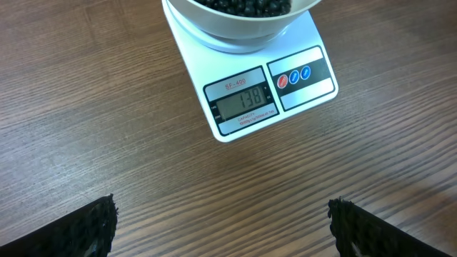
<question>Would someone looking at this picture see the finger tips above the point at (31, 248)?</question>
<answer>yes</answer>
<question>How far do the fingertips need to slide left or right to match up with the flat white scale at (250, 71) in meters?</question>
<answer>right 0.022 metres</answer>
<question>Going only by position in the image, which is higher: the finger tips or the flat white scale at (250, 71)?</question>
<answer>the flat white scale at (250, 71)</answer>
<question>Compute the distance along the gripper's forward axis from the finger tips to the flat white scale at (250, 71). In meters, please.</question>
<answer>0.174 metres</answer>
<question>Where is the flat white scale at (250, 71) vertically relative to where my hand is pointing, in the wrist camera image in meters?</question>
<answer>up 0.019 metres</answer>
